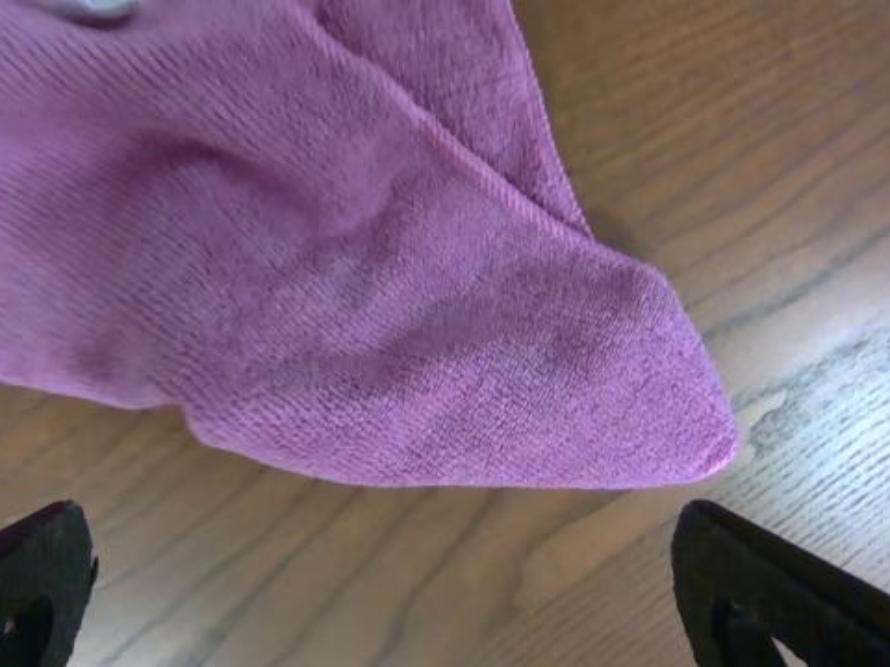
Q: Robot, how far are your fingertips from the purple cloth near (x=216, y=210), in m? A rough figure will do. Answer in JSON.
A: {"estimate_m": 0.09}
